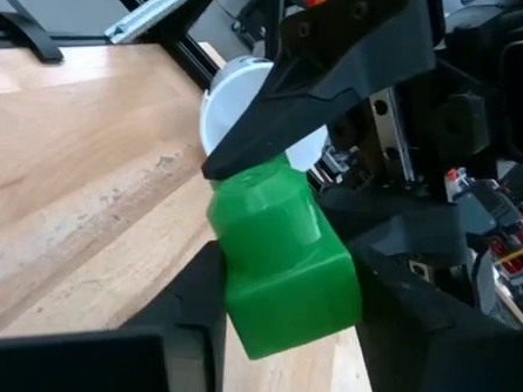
How far should the jaws open to grab the green block at (293, 290)?
1. 2.8 cm
2. 5.8 cm
3. 11.7 cm
4. 23.9 cm
1

So how far away from us is the green block at (293, 290) in this picture?
1. 8.8 cm
2. 5.6 cm
3. 13.7 cm
4. 3.6 cm
1

How much length does the green block at (293, 290) have?
1. 4.5 cm
2. 6.4 cm
3. 13.1 cm
4. 9.2 cm
1

